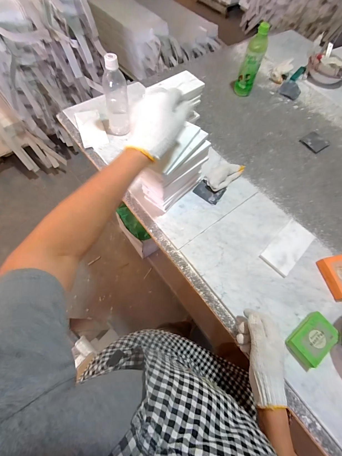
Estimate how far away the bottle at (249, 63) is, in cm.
77.1
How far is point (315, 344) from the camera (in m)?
0.438
